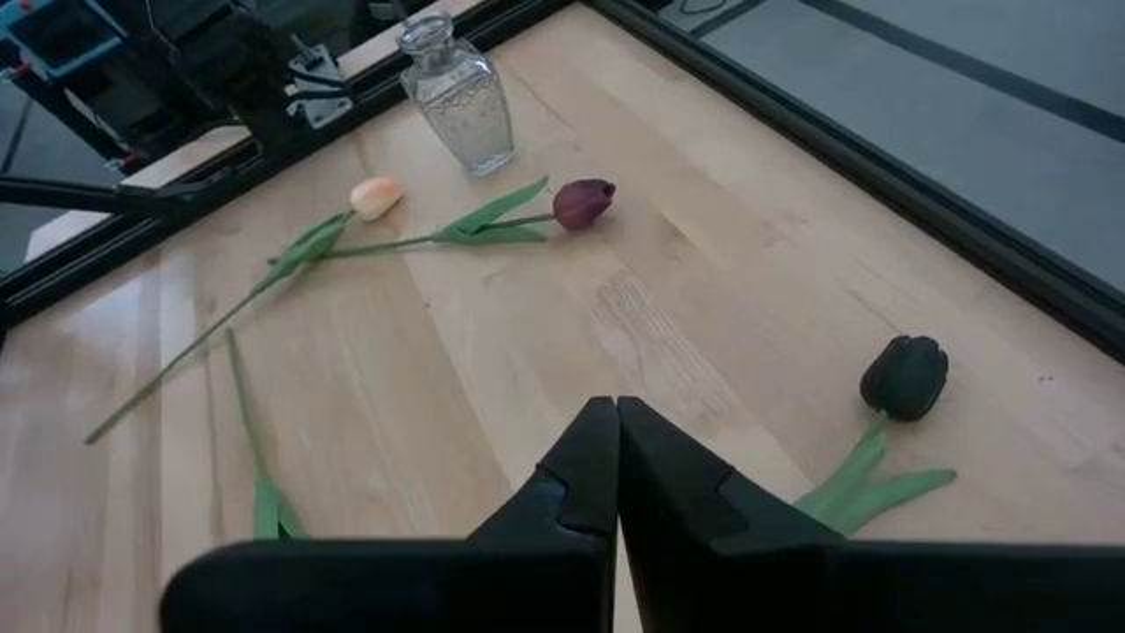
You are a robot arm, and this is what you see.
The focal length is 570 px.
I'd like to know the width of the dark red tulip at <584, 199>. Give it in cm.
4.2 centimeters
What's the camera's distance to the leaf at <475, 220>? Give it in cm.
45.1 centimeters
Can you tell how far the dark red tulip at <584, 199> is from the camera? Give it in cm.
41.5 centimeters
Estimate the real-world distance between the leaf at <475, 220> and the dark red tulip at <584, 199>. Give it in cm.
9.3 centimeters
